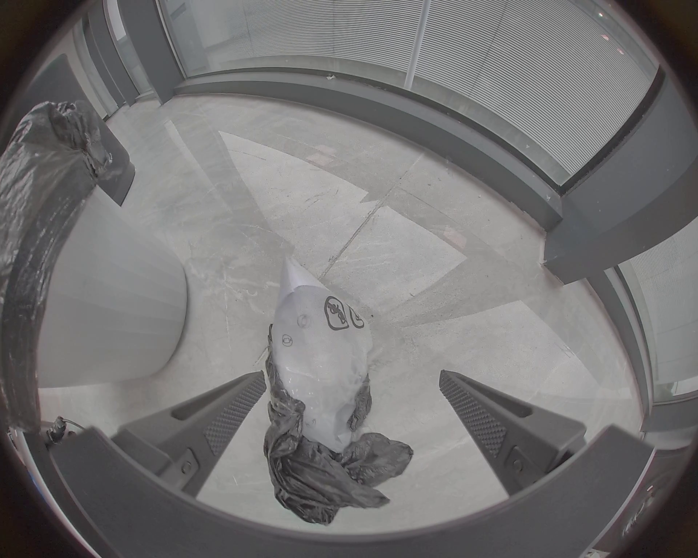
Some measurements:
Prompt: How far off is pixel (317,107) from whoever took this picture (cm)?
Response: Roughly 28.1 cm from the viewpoint.

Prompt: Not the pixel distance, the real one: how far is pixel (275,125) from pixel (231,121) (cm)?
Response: Roughly 13.1 cm in a straight line.

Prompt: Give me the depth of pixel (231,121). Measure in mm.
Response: I'd estimate 282 mm.

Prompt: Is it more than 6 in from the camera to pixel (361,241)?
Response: Yes

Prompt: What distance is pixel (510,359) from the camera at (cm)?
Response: Around 17.5 cm.

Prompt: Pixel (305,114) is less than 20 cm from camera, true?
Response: No

